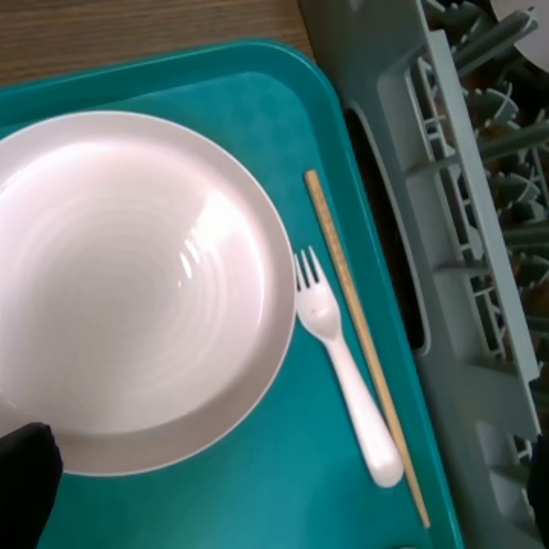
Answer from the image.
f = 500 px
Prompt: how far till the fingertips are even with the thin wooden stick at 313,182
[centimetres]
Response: Around 21.7 cm forward.

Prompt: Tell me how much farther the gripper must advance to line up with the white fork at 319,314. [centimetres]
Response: Around 18.2 cm to go.

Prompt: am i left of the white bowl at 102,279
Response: no

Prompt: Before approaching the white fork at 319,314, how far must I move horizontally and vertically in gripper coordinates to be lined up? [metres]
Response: You'd move 0.015 m right and 0.077 m down.

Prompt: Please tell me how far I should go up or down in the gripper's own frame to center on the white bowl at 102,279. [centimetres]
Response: Go 4.6 cm down.

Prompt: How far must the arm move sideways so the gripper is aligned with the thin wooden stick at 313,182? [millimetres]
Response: Maybe 11 mm right.

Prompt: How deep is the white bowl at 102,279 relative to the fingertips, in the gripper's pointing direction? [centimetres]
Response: 16.7 cm.

